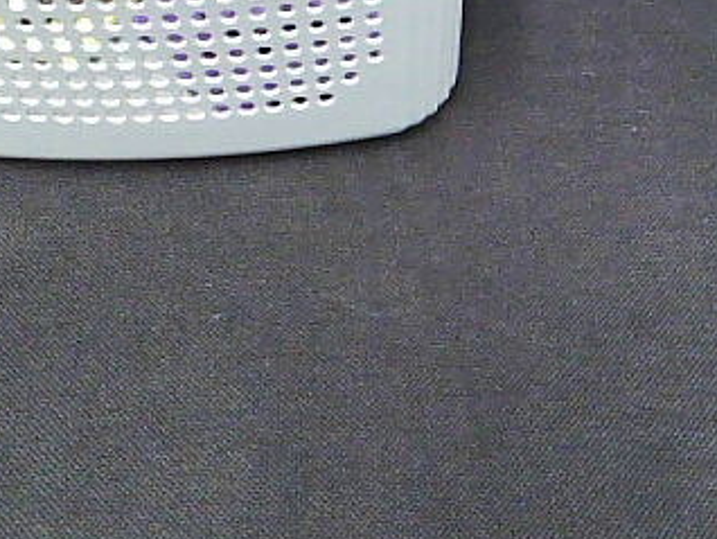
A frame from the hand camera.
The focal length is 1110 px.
the surface at (208, 5) to the surface at (388, 501) straight line: 7 in
the surface at (100, 465) to the surface at (564, 533) straight line: 6 in
the surface at (415, 127) to the surface at (510, 328) straight line: 4 in
the surface at (388, 501) distance to camera: 14 in
depth reading for the surface at (208, 5): 15 in
the surface at (269, 274) z-depth: 16 in
nearer to lens (the surface at (564, 533) / the surface at (415, 127)): The surface at (564, 533)
the surface at (510, 328) depth: 16 in
